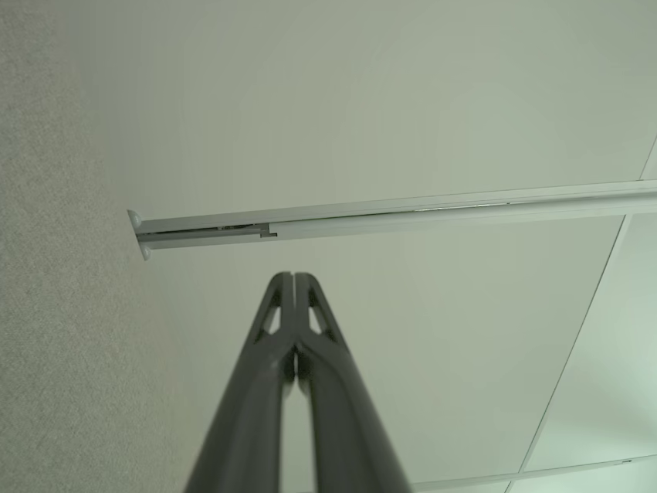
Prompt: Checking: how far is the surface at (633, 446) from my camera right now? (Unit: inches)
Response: approx. 50.6 inches

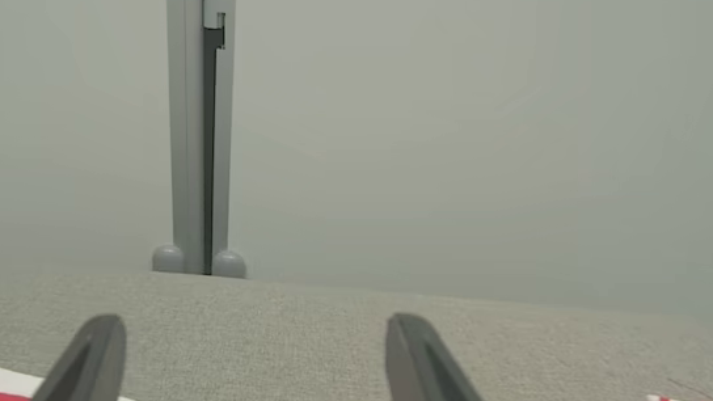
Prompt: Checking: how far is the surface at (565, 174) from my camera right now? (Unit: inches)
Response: approx. 29.5 inches

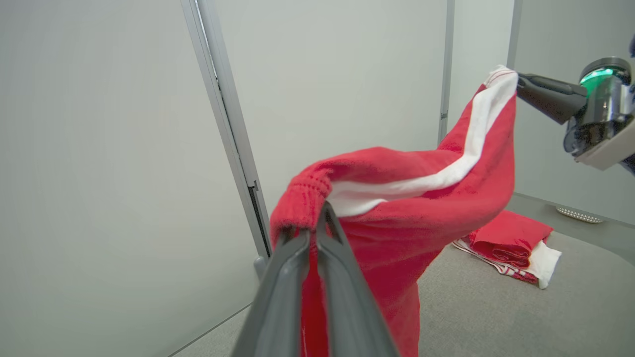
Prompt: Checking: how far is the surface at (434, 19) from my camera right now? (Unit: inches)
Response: approx. 41.7 inches

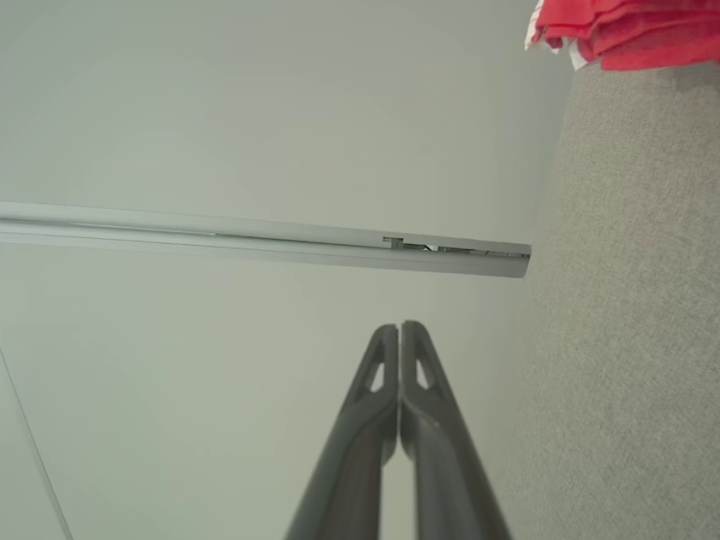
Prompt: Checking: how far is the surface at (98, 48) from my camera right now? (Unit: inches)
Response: approx. 24.8 inches

